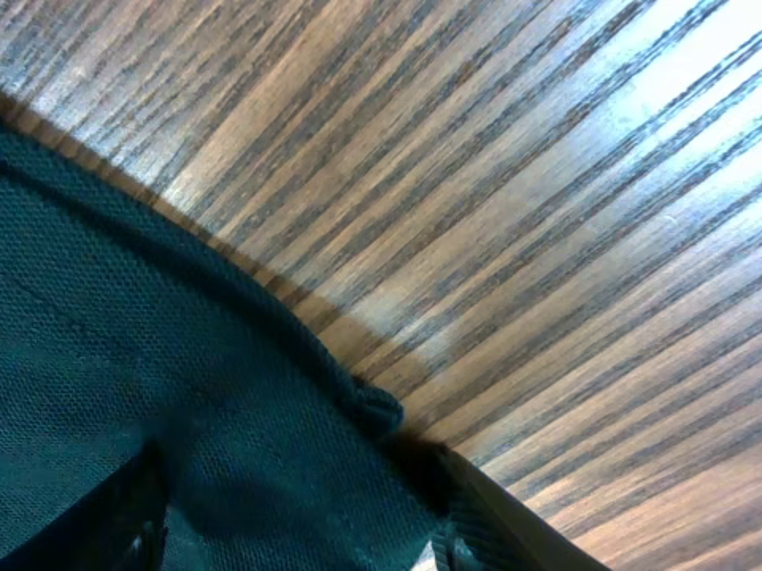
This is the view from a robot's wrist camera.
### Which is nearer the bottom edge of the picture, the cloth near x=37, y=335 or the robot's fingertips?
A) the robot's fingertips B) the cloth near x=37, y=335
A)

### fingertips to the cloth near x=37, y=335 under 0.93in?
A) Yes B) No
B)

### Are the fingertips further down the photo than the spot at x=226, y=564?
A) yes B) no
B)

